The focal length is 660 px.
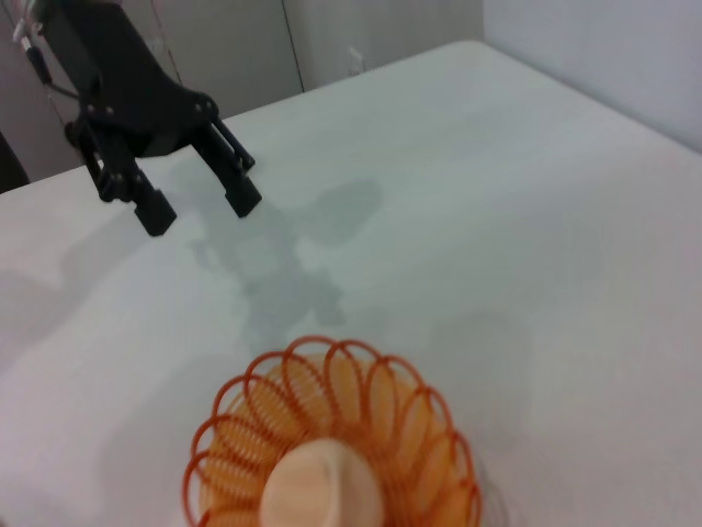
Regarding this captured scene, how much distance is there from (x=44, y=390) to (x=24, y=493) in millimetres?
85

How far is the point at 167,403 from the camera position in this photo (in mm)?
442

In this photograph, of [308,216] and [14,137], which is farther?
[14,137]

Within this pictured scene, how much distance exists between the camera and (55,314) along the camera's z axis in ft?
1.749

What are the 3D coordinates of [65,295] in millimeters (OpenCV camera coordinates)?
(-240, 25, 550)

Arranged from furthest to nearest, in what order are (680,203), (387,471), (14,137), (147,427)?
(14,137) → (680,203) → (147,427) → (387,471)

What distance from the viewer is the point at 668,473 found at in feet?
1.163

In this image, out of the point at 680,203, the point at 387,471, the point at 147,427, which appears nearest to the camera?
the point at 387,471

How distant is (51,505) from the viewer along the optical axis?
395 millimetres

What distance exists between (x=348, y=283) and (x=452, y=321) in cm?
9.0

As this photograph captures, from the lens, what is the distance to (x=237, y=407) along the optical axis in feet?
1.250

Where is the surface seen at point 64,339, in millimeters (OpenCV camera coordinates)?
(-223, 56, 509)

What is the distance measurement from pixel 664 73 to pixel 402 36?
593 mm

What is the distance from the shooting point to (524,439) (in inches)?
15.08

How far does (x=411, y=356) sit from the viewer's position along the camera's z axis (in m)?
0.445

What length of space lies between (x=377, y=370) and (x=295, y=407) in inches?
2.14

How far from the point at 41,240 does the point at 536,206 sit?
44.8cm

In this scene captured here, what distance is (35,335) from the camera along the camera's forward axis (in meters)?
0.517

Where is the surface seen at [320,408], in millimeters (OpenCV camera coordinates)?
(-22, 84, 390)

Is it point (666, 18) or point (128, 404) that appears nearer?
point (128, 404)

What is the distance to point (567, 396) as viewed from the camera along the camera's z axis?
1.321 ft

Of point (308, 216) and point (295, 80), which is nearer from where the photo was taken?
point (308, 216)

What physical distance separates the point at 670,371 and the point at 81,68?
0.374 m
